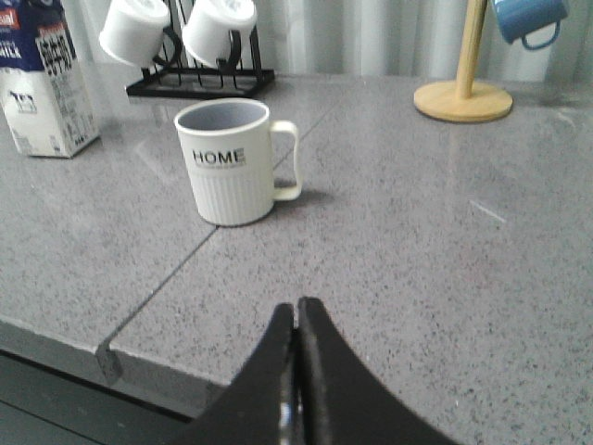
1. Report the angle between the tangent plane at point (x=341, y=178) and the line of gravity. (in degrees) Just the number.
90
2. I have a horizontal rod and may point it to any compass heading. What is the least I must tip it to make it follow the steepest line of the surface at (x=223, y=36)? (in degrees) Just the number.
64
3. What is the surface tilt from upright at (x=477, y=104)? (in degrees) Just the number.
88
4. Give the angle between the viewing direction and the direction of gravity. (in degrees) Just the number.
56
